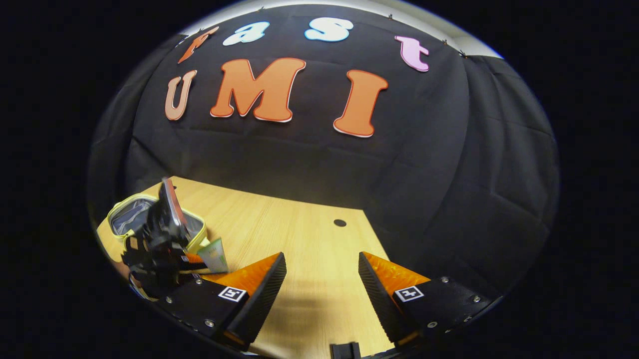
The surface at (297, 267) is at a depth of 37 cm.
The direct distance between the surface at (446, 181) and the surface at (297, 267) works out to 80 cm.
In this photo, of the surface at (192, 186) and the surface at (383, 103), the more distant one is the surface at (192, 186).
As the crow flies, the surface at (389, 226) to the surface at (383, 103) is 67 cm.
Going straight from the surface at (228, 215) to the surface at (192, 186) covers 35 cm.
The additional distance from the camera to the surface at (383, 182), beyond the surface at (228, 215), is 15 cm.
